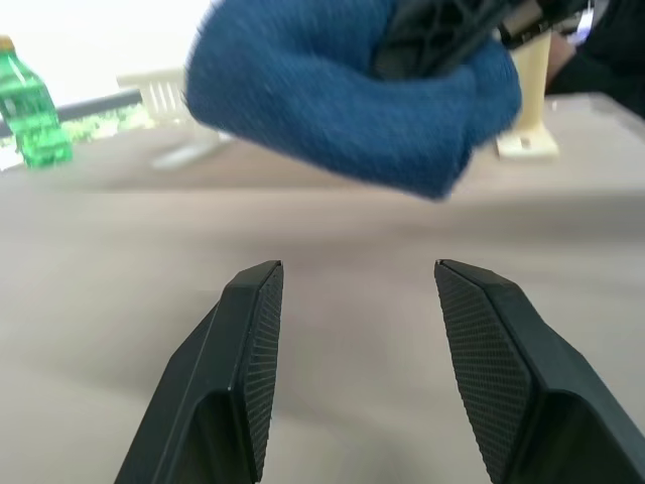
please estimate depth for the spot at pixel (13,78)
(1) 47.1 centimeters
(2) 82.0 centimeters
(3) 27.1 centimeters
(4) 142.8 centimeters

1

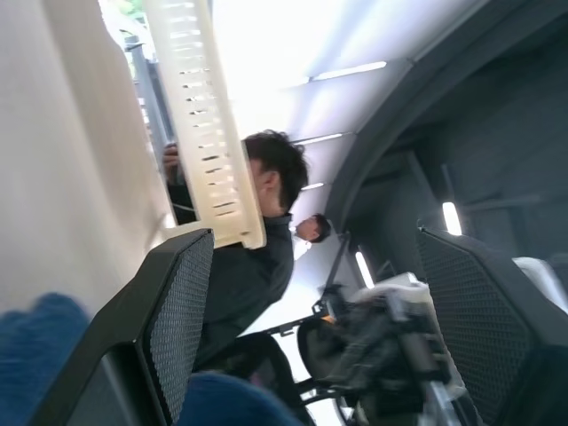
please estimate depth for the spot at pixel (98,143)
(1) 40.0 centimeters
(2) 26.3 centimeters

2

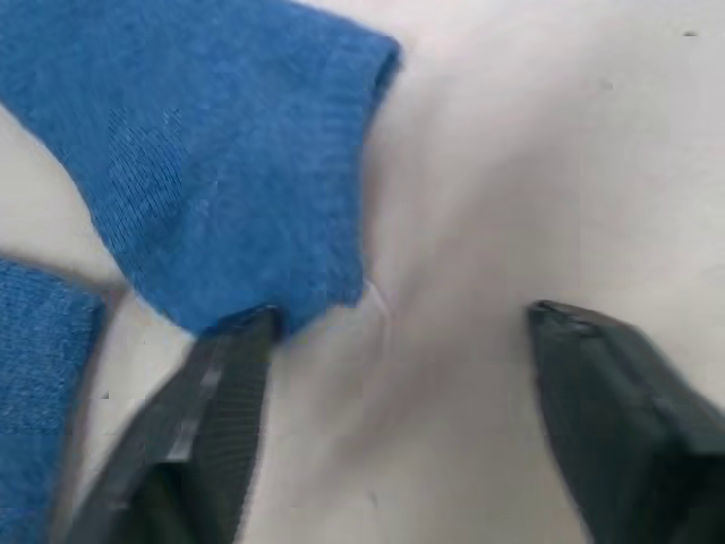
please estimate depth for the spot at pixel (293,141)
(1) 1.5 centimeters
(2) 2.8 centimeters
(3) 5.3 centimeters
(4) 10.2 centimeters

4

